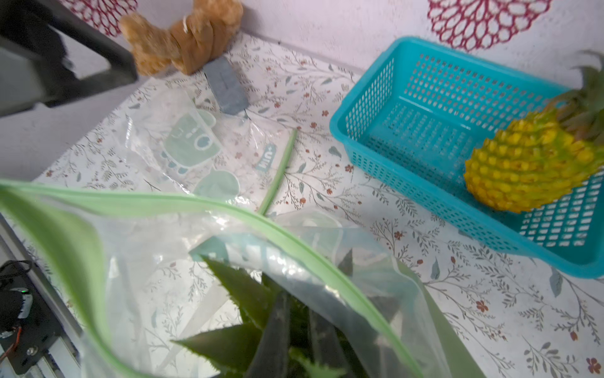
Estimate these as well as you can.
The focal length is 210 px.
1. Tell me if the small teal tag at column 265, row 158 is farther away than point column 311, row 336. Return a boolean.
True
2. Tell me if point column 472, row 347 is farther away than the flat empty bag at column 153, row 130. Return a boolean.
False
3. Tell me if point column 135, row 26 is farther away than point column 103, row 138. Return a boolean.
False
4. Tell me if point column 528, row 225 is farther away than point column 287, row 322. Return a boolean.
True
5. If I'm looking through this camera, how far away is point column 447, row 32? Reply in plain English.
The z-distance from the camera to point column 447, row 32 is 40.7 cm.
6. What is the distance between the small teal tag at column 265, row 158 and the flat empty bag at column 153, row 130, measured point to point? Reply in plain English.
The estimated distance from the flat empty bag at column 153, row 130 to the small teal tag at column 265, row 158 is 30.0 cm.
